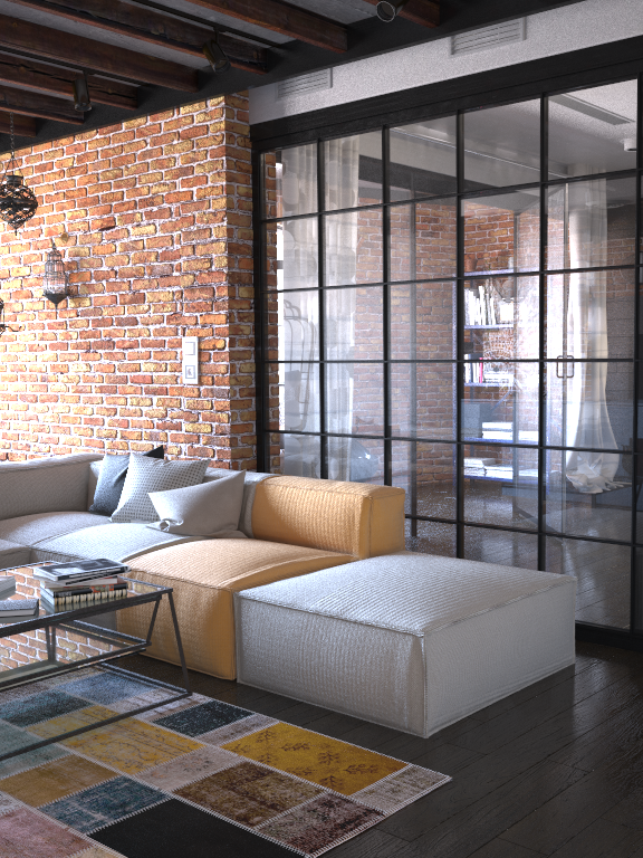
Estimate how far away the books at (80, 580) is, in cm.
340.1
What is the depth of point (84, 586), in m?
3.391
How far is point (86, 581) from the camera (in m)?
3.409
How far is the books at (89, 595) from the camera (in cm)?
340.3
